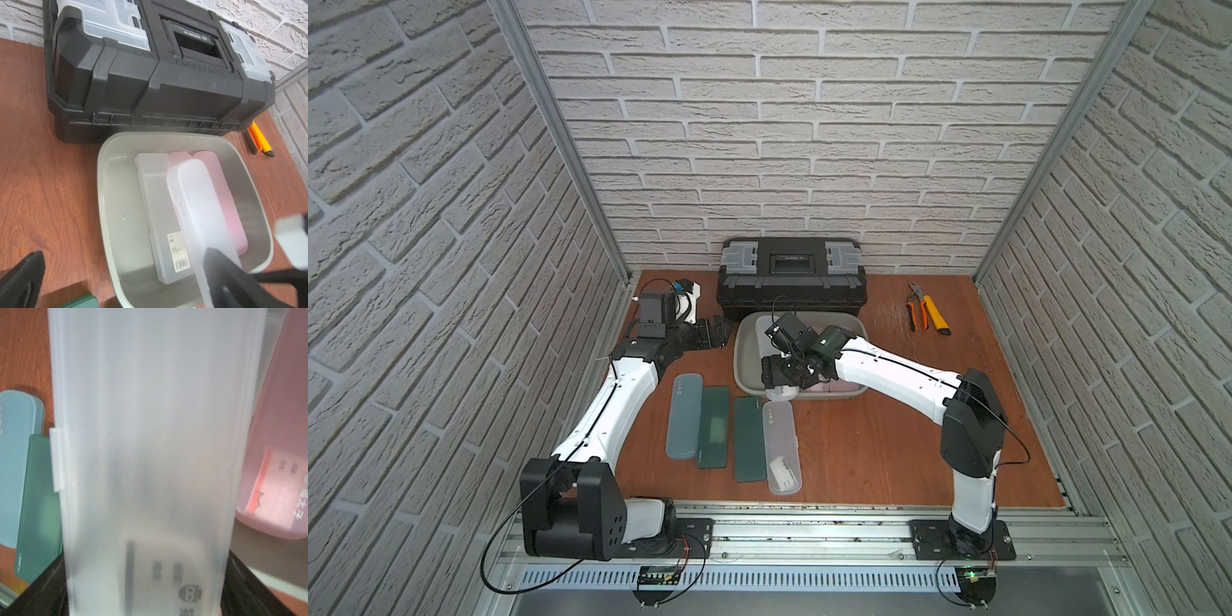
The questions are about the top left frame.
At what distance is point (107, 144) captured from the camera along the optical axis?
0.268 m

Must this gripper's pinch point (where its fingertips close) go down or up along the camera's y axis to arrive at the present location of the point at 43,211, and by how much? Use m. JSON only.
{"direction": "down", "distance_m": 0.031}

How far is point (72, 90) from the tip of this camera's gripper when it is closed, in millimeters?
172

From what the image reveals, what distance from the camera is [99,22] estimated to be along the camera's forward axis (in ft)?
0.606

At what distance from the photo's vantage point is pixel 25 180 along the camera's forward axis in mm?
240

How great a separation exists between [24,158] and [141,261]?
0.251 meters

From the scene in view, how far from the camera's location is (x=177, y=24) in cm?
27.6

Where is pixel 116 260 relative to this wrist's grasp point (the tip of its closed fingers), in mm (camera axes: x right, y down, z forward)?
(-46, 107, 173)

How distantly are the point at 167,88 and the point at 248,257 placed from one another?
34.3 cm

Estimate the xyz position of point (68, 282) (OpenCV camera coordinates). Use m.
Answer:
(-0.122, 0.171, 0.224)

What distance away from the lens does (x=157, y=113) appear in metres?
0.278

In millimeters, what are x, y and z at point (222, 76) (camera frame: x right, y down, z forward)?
(100, -110, 285)

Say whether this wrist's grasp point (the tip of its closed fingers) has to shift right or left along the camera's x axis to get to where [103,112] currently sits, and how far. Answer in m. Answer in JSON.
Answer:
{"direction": "left", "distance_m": 0.054}

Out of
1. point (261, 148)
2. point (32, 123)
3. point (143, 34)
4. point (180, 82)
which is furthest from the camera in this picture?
point (261, 148)

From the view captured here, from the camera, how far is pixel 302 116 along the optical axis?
29.30 inches

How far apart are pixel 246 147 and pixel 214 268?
57.0 cm

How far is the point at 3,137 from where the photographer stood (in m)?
0.245

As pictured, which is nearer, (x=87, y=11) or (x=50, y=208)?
(x=87, y=11)

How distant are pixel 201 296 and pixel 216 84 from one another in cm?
29.1

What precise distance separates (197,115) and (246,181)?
20.9 centimetres

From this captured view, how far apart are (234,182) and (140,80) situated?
0.349 metres

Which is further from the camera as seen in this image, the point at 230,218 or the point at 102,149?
the point at 230,218

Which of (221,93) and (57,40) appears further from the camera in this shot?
(221,93)

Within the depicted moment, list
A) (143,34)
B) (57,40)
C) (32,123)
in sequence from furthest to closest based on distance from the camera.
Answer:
1. (32,123)
2. (143,34)
3. (57,40)

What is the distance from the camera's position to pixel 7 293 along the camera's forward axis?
55mm

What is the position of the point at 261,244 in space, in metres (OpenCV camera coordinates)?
(0.212, 0.172, 0.385)

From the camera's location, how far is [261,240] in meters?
0.390
